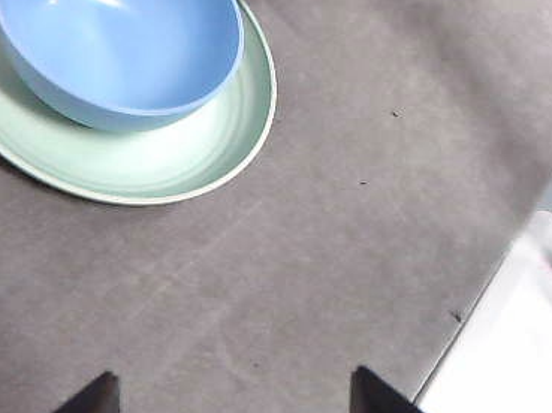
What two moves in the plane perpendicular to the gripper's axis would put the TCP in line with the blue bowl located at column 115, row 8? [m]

0.079 left, 0.049 up

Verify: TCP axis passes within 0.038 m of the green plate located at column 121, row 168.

no

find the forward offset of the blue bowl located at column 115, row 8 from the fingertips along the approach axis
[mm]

357

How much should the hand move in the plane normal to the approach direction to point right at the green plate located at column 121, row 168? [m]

0.066 left, 0.032 down

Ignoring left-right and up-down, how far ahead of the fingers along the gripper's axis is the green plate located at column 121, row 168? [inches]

10.5

